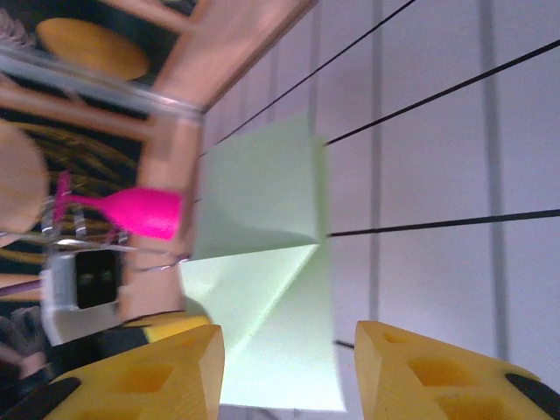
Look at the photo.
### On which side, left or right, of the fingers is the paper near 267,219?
left

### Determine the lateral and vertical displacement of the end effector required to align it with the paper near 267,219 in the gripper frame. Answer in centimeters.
left: 1.1, down: 3.1

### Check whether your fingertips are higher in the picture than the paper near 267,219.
no

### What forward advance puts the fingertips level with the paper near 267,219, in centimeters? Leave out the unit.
13.1

